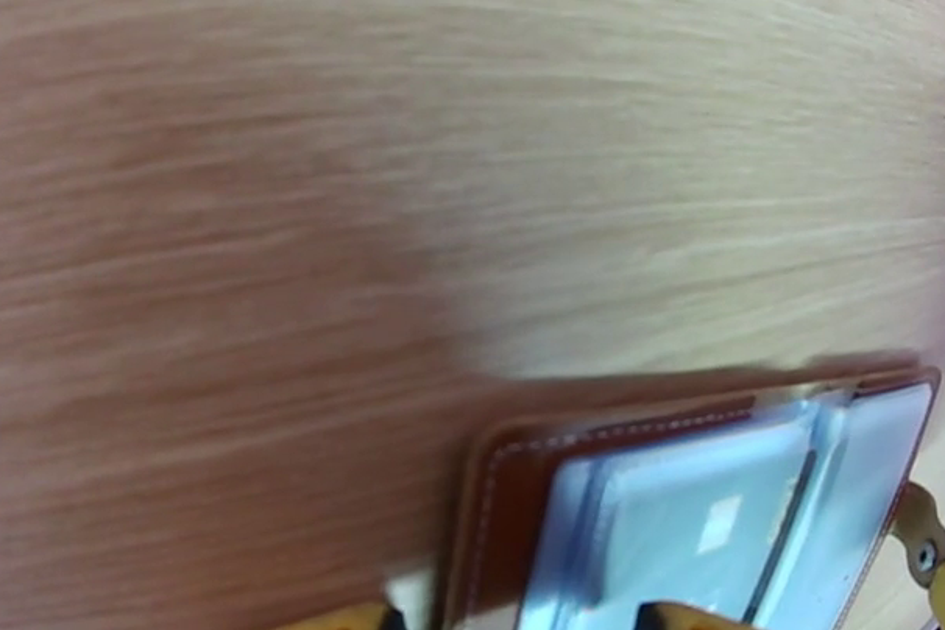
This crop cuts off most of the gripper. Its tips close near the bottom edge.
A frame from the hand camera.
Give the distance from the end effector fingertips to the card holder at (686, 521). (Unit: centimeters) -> Looks like 3.3 centimeters.
